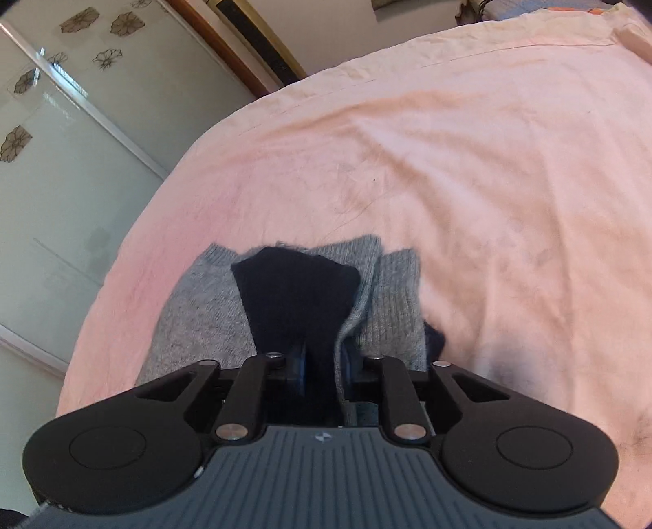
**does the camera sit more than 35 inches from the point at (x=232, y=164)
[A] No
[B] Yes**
A

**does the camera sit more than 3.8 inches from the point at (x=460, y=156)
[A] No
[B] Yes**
B

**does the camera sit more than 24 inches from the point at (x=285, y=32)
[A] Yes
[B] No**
A

